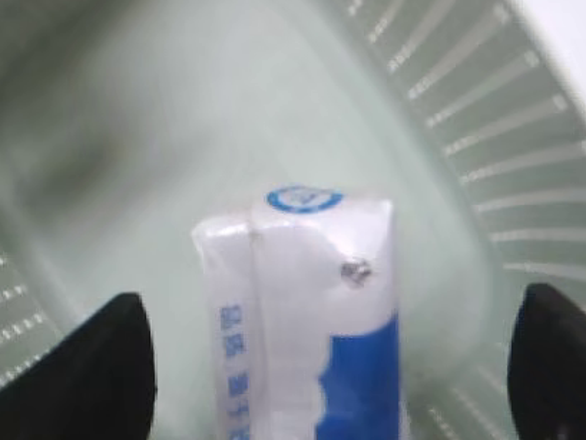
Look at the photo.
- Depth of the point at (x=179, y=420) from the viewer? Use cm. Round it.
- It's 28 cm away.
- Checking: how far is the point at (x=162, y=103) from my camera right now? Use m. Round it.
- Depth: 0.28 m.
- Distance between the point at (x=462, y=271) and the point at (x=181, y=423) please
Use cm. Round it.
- That's roughly 13 cm.
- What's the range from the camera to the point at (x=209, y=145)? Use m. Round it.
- Approximately 0.28 m.
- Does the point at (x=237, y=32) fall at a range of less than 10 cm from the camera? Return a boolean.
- false
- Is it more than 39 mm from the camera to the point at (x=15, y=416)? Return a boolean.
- true
